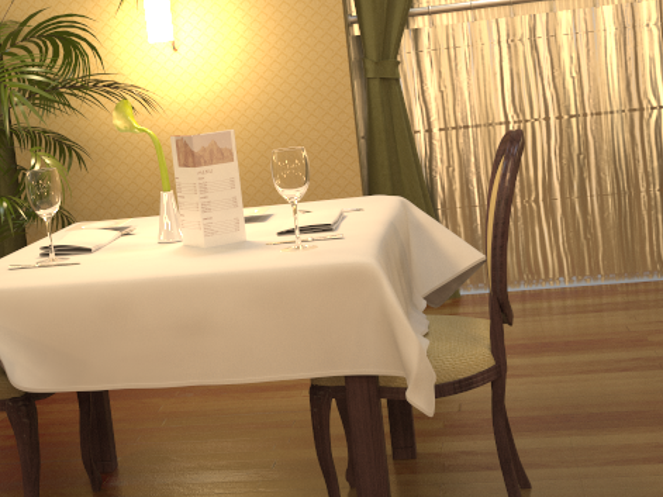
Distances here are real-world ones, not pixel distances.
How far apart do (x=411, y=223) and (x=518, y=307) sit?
2056mm

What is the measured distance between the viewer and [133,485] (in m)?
3.66

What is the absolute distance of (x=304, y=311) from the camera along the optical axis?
2.65m

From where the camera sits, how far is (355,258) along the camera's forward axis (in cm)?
264

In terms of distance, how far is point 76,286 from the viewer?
270cm

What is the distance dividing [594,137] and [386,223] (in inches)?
113

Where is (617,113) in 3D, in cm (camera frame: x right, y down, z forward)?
(128, -61, 578)

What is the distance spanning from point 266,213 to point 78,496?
99 centimetres

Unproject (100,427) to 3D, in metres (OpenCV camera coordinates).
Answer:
(-0.70, 0.54, 3.77)

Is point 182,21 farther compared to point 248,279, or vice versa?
point 182,21

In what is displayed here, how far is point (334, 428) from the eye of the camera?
13.2 ft

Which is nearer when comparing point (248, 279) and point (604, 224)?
point (248, 279)

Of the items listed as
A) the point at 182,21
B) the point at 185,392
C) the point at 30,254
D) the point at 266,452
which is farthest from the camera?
the point at 182,21

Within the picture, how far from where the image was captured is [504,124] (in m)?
5.84

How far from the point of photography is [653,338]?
189 inches

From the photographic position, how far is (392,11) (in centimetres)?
567

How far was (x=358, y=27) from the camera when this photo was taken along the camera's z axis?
5884 mm

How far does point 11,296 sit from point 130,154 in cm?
321

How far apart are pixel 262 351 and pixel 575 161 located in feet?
11.3

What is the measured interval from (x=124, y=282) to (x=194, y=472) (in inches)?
47.2

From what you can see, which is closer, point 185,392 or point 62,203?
point 185,392

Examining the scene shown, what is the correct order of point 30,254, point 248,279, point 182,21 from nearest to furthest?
point 248,279
point 30,254
point 182,21

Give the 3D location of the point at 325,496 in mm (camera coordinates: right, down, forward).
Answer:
(-18, 669, 3437)
